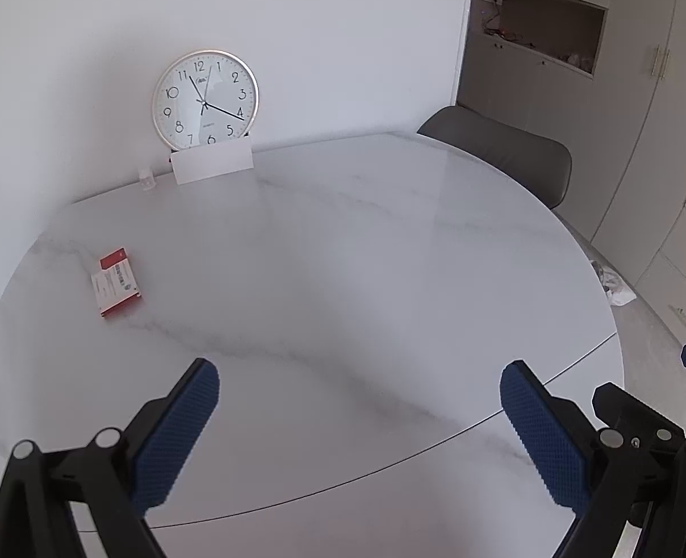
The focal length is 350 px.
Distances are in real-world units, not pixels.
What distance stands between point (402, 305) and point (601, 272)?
1.674 m

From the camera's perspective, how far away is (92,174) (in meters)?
0.674

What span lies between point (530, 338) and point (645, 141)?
1658 mm

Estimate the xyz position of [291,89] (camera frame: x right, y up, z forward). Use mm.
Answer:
(-131, 463, 763)

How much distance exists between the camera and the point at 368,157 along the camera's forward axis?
828 mm

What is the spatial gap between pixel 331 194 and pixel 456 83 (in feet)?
2.021

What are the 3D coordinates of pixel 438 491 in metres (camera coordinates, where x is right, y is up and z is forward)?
(0.102, -0.235, 0.324)

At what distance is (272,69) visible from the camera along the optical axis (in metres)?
0.706

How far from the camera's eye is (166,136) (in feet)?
2.254

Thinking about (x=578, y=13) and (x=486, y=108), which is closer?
(x=578, y=13)

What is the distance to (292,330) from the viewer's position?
18.65 inches

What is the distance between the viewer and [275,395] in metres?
0.406

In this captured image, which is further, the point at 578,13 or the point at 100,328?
the point at 578,13

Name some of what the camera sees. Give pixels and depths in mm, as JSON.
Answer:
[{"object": "small red-and-white flat carton", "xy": [116, 283], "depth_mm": 496}, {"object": "round white-faced wall clock", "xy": [205, 100], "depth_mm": 675}, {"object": "small white card", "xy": [211, 163], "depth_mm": 733}]

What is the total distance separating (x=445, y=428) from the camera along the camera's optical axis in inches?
14.87

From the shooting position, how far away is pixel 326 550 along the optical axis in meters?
0.279

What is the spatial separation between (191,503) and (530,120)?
2.507 m

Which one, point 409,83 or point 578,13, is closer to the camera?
point 409,83
